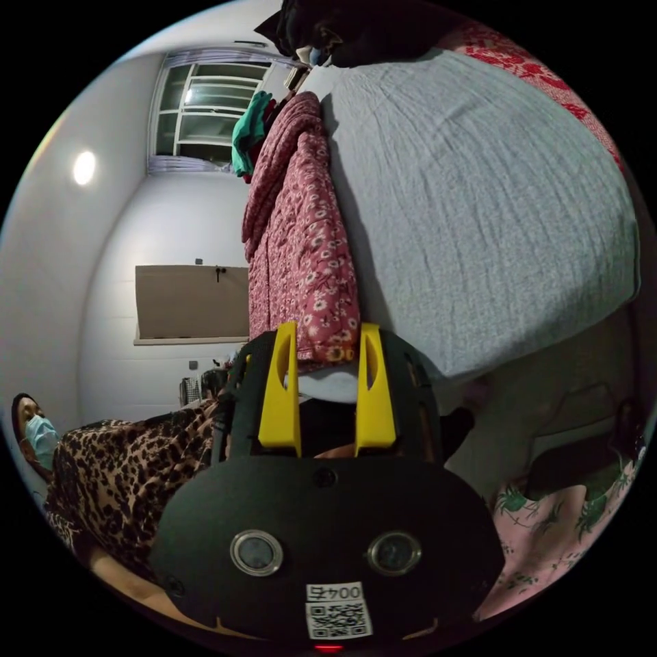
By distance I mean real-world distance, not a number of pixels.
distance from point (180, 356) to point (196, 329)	0.364 metres
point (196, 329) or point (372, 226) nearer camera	point (372, 226)
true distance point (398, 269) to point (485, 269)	0.062 metres
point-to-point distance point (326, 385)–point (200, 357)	2.183 metres
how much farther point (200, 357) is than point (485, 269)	1.778 metres
